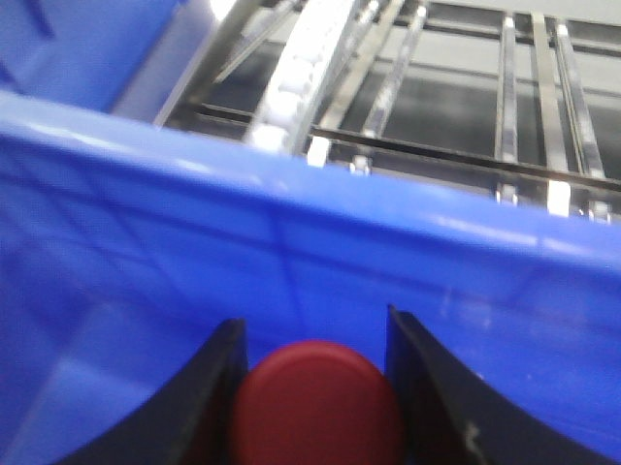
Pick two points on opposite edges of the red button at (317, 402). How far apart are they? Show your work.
Actual span ≈ 3.2 cm
Edge pixels: (236, 402), (396, 402)
Span in pixels = 396 - 236 = 160 px
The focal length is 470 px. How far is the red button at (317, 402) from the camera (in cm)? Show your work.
Depth = focal length × actual span / span in pixels = 470 × 3.2 / 160 = 9.4 cm
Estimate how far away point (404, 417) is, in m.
0.099
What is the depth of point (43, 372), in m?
0.255
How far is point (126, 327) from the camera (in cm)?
27.8
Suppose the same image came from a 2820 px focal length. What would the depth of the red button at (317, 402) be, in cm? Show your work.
Depth = focal length × actual span / span in pixels = 2820 × 3.2 / 160 = 56.4 cm
